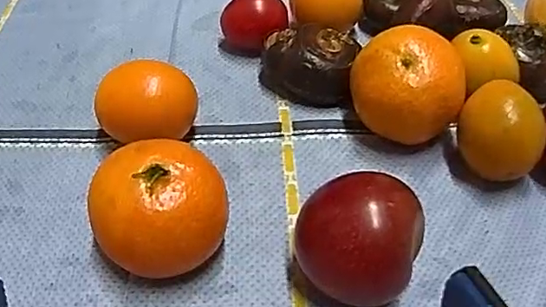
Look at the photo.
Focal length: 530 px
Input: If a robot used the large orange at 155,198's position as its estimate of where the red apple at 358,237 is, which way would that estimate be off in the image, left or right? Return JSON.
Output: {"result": "left"}
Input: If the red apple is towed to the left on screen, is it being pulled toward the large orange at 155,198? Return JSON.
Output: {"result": "yes"}
